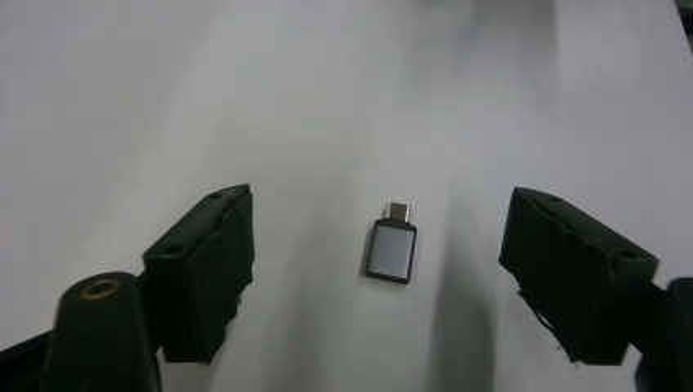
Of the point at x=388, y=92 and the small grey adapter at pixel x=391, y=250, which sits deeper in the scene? point at x=388, y=92
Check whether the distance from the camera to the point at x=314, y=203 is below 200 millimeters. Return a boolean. True
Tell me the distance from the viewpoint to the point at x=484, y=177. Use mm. 134
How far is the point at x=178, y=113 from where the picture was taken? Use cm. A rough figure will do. 15
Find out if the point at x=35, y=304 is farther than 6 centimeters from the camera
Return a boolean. True
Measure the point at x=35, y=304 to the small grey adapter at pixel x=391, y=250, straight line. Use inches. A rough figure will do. 5
